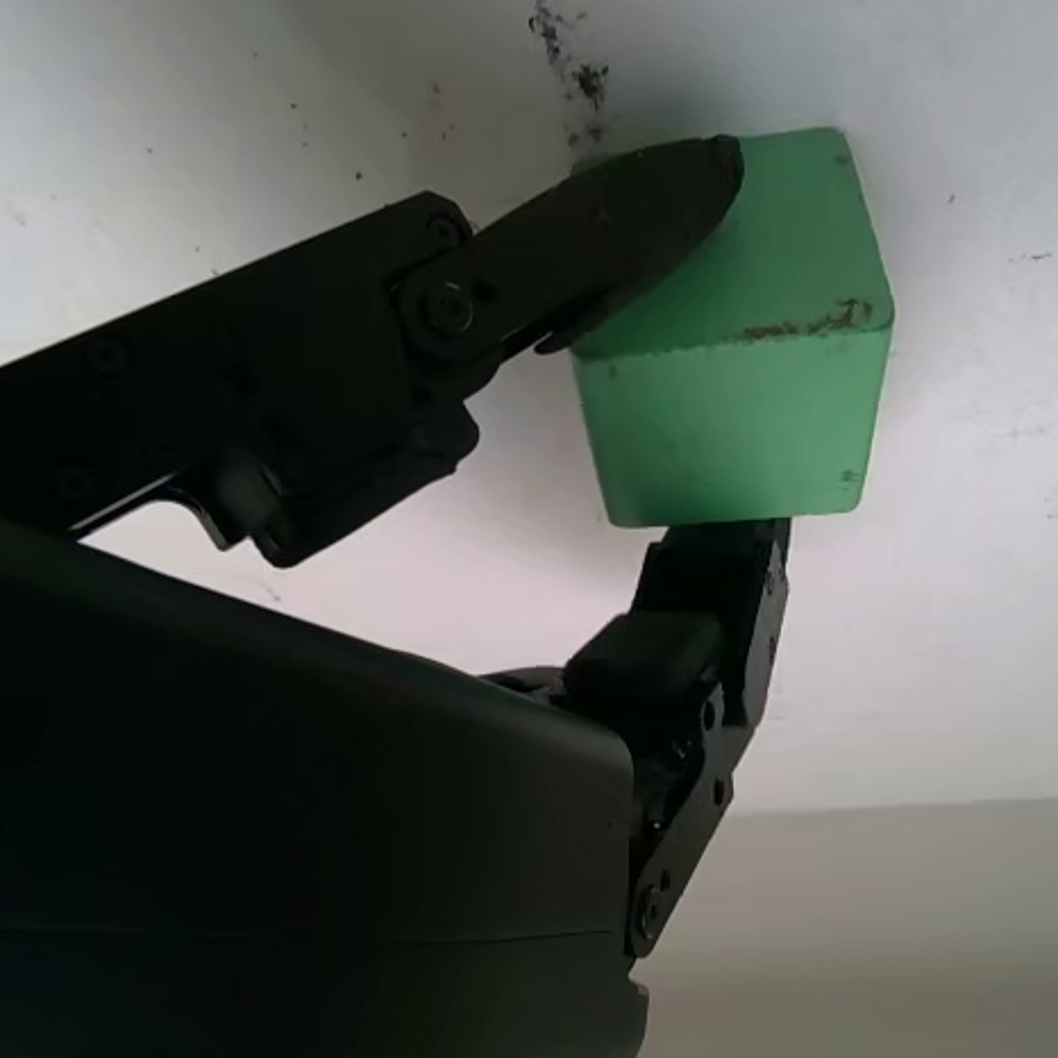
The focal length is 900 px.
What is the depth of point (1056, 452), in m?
0.233
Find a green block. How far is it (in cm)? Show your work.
Pixel: (729, 387)
Edges: (573, 354), (892, 312)
Apparent span = sqrt((892 - 573)^2 + (354 - 312)^2) = 322 px
True span ≈ 4.2 cm
Depth = focal length * true span / apparent span = 900 * 4.2 / 322 = 11.7 cm
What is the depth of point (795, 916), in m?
0.621
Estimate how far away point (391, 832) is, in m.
0.068
